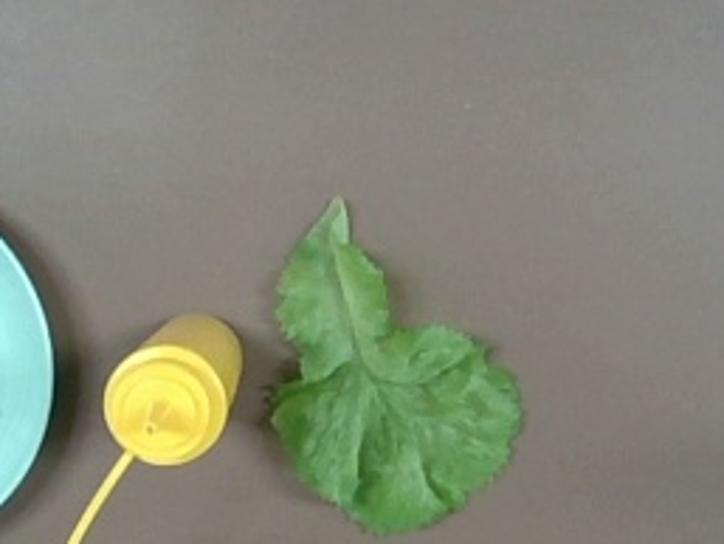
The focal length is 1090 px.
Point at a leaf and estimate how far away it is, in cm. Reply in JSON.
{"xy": [401, 421], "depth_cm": 55.5}
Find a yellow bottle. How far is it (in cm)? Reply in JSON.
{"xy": [167, 396], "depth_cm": 41.1}
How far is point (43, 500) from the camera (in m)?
0.576
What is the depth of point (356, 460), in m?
0.549
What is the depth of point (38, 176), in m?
0.550
